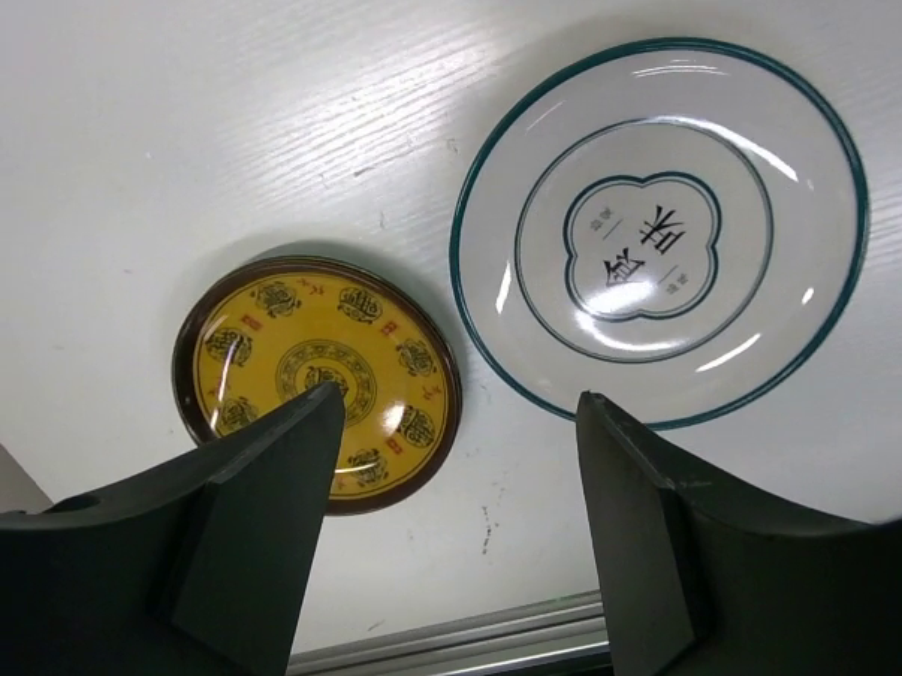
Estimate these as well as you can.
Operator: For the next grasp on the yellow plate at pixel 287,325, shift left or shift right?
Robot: left
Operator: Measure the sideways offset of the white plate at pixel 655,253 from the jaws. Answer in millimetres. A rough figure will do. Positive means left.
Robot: -87
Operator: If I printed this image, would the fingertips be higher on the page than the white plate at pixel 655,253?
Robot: no
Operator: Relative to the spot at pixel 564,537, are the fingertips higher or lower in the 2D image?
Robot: higher
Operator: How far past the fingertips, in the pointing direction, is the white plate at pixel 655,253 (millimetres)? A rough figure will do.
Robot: 121
